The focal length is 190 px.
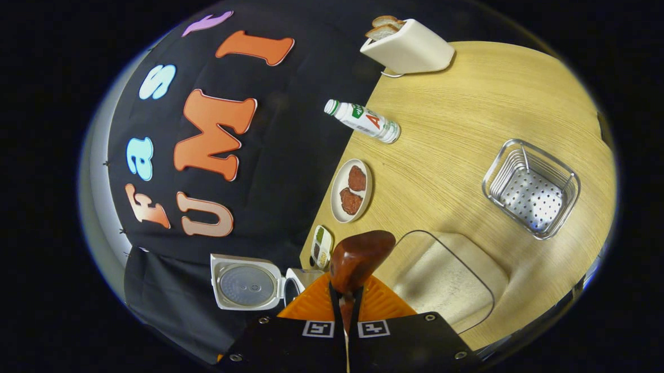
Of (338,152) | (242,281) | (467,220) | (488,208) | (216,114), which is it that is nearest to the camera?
(488,208)

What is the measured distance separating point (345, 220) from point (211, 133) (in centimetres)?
61.5

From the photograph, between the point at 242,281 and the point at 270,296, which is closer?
the point at 242,281

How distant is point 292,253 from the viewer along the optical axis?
3.460ft

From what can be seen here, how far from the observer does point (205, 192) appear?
0.664 m

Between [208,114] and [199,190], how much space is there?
37.3 cm

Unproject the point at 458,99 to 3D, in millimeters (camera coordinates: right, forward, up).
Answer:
(242, 250, 197)

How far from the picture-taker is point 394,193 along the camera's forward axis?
1.277 ft

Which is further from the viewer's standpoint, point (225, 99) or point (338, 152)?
point (338, 152)

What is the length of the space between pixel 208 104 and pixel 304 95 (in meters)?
0.376

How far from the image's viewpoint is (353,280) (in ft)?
0.311

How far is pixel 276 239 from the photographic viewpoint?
955mm

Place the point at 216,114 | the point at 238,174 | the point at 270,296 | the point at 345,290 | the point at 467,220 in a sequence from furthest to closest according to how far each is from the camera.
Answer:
1. the point at 238,174
2. the point at 216,114
3. the point at 270,296
4. the point at 467,220
5. the point at 345,290

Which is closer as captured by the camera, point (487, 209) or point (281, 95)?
point (487, 209)

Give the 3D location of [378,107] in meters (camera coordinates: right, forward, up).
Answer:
(0.144, 0.522, 0.291)

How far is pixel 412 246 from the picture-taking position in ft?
0.958

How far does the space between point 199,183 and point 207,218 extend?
0.217 m

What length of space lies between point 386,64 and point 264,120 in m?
0.472

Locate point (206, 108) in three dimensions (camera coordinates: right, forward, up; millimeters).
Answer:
(-477, 493, 331)

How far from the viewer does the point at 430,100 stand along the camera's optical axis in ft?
1.055

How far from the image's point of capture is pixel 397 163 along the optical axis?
39.8cm

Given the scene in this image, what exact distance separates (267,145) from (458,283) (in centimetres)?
73.5

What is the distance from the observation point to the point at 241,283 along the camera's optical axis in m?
0.418
